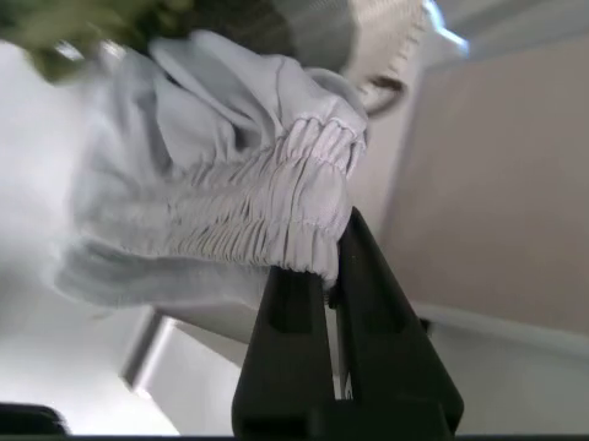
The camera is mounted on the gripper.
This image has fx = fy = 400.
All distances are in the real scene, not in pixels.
How far is the spot at x=439, y=162 to the spot at x=46, y=290?
103.0 cm
The spot at x=146, y=380 is how far from the camera?
70.2 cm
Range to the spot at x=27, y=33?
36.7 cm
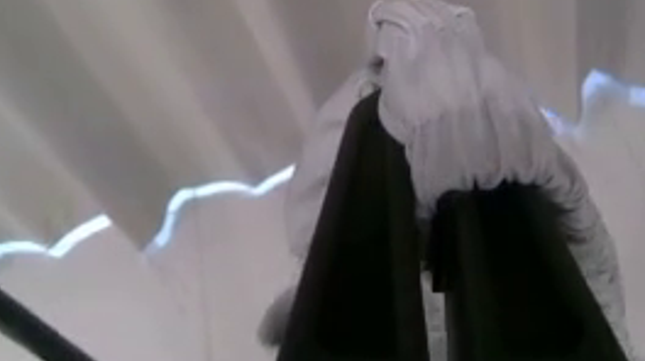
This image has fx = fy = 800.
How far is the spot at x=40, y=96 to the spot at x=40, y=98?
0.5 cm
The spot at x=91, y=269 is how far from the camera?
152.5 cm
Range to the spot at x=47, y=257?
156.4 cm
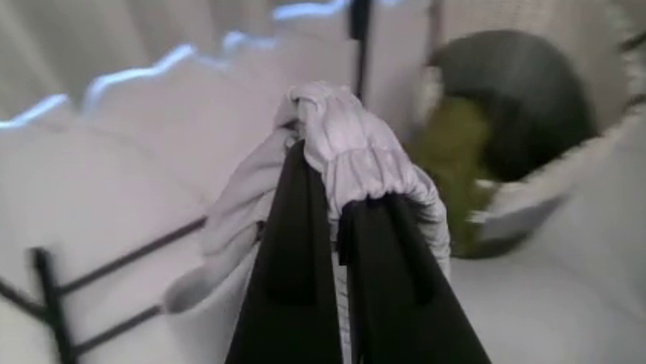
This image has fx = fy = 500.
How far is the spot at x=585, y=292 to the spot at x=586, y=59?
47.0 cm
The spot at x=476, y=212 is how far from the camera?
68.7 cm
Range to the spot at x=8, y=43?
114.6 cm
